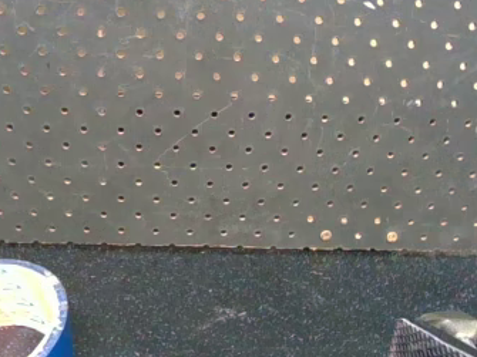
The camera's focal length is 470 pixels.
side offset the pegboard located at <291, 110> (centimeters) = 8 to the right
